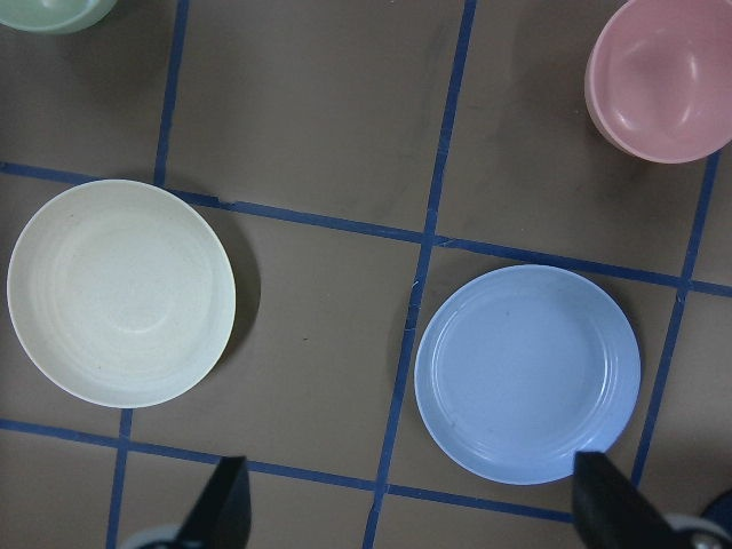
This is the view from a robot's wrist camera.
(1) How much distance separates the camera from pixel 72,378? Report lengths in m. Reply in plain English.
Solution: Measured from the camera, pixel 72,378 is 0.477 m away.
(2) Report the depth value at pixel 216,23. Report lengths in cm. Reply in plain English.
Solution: In camera coordinates, pixel 216,23 has a depth of 46.1 cm.
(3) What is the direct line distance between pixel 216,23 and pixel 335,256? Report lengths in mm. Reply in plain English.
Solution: Taking depth into account, pixel 216,23 and pixel 335,256 are 229 mm apart.
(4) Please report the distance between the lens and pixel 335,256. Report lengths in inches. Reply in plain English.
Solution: Relative to the camera, pixel 335,256 sits at a depth of 19.0 in.
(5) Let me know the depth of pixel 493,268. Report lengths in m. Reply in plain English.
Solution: Along the camera's viewing axis, pixel 493,268 is 0.485 m out.
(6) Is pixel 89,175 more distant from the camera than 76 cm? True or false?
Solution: false
